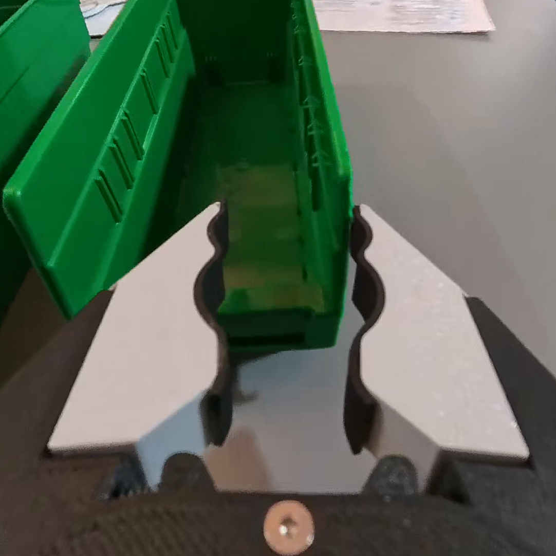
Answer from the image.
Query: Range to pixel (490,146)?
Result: That's 28.7 centimeters.
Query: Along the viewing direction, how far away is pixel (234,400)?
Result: It's roughly 18.8 centimeters from the lens.
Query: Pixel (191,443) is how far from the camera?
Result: The camera is 7.3 centimeters from pixel (191,443).
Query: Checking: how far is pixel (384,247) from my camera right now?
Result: About 10.6 centimeters.
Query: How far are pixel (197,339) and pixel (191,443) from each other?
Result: They're about 1.8 centimeters apart.
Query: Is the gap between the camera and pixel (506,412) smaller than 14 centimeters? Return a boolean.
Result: true
